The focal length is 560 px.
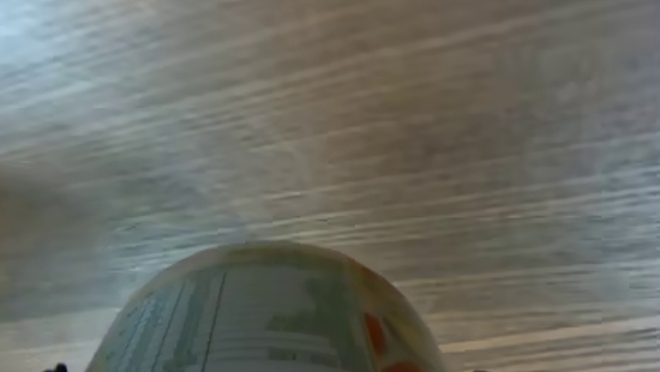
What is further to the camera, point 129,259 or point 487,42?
point 129,259

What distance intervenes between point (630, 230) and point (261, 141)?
10.3 cm

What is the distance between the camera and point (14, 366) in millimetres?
202

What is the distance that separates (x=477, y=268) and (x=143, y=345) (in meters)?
0.12

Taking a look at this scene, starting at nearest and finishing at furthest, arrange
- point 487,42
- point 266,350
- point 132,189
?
point 266,350
point 487,42
point 132,189

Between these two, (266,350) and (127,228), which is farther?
(127,228)

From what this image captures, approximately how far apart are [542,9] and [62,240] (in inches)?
6.08

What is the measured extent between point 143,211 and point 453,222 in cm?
9.3

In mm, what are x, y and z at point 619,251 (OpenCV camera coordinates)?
(79, 18, 162)

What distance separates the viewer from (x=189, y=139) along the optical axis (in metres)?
0.16

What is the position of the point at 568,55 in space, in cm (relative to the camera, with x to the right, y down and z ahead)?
(5.6, -3.1, 14.0)

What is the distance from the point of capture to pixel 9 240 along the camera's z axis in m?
0.18

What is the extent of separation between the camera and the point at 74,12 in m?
0.14

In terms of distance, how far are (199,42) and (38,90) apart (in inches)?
2.04

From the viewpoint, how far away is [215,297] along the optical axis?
0.08 meters

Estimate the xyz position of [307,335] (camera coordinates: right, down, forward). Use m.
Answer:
(-0.003, 0.019, 0.072)

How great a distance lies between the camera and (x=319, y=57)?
0.14 m

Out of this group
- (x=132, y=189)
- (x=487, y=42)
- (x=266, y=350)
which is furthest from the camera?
(x=132, y=189)

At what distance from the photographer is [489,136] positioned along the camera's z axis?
150 mm

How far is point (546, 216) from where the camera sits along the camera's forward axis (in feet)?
0.52

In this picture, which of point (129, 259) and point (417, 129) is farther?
point (129, 259)

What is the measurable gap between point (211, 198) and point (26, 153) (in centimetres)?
6.0

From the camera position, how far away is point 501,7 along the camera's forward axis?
136mm
